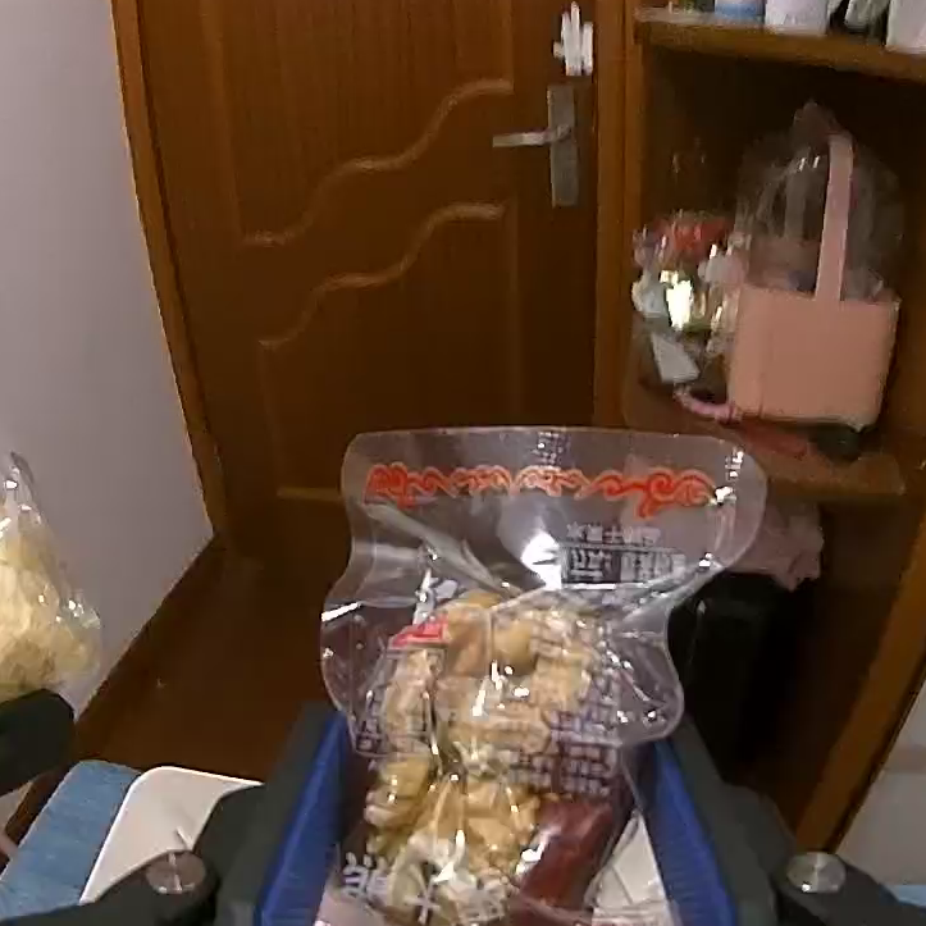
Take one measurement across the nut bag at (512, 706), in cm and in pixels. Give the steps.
Actual size ≈ 5.1 cm
Endpoints: (326, 681), (671, 728)
Apparent size = sqrt((671 - 326)^2 + (728 - 681)^2) = 348 px
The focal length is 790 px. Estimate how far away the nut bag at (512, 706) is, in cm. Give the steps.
Depth = focal length * actual size / apparent size = 790 * 5.1 / 348 = 11.6 cm
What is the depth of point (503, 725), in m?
0.10
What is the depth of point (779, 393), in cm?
79.0
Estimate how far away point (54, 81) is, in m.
1.00
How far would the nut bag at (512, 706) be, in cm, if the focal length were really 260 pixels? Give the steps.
Depth = focal length * actual size / apparent size = 260 * 5.1 / 348 = 3.8 cm
